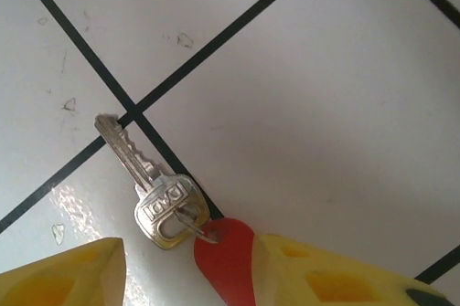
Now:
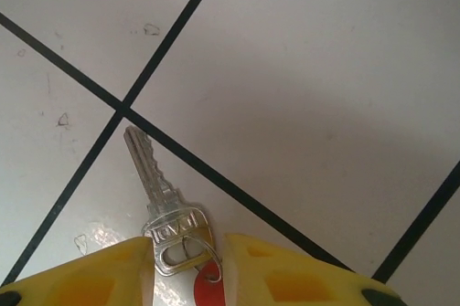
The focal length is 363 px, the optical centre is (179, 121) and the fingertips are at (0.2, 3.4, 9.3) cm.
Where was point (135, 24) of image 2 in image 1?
[170, 29]
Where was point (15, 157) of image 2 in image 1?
[10, 127]
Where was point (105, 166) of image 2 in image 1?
[101, 164]
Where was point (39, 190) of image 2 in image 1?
[28, 169]
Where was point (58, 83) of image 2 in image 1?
[74, 65]
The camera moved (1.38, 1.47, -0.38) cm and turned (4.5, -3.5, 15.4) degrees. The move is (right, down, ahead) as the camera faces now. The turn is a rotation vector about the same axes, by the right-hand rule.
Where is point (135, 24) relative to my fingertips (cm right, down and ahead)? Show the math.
Same point in image 1: (170, 29)
Lens distortion: small
Without the rotation = (170, 29) rotated by (-4.5, 3.5, -15.4) degrees = (172, 61)
Shift in x = 172 - 135 = 37 px
Pixels from centre = 172 - 179 = -7 px
Depth = (focal length × move right - pixels from centre × move ahead) / shift = (363 × 1.38 - (-7) × (-0.38)) / 37 = (500.94 - 2.66) / 37 = 498.28 / 37 = 13.5 cm
Right of the camera = (x - centre x) × depth / focal length = (135 - 179) × 13.5 / 363 = -1.6 cm
Down from the camera = (y - centre y) × depth / focal length = (24 - 121) × 13.5 / 363 = -3.6 cm
Offset = (right, down, depth) - fingertips = (-1.6, -3.6, 13.5) - (0.2, 3.4, 9.3) = (-1.8, -7.0, 4.2) cm
If I closed now, would that point be between the fingertips? no
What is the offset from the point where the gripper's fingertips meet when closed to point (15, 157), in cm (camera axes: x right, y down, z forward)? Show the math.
Same point in image 1: (10, 127)
Lens distortion: small
Without the rotation = (10, 127) rotated by (-4.5, 3.5, -15.4) degrees = (46, 196)
Shift in y = 196 - 157 = 39 px
Pixels from centre = 196 - 121 = 75 px
Depth = (focal length × move down - pixels from centre × move ahead) / shift = (363 × 1.47 - 75 × (-0.38)) / 39 = (533.61 - (-28.5)) / 39 = 562.11 / 39 = 14.4 cm
Right of the camera = (x - centre x) × depth / focal length = (15 - 179) × 14.4 / 363 = -6.5 cm
Down from the camera = (y - centre y) × depth / focal length = (157 - 121) × 14.4 / 363 = 1.4 cm
Offset = (right, down, depth) - fingertips = (-6.5, 1.4, 14.4) - (0.2, 3.4, 9.3) = (-6.7, -2.0, 5.1) cm
If I closed now, would that point be between the fingertips? no
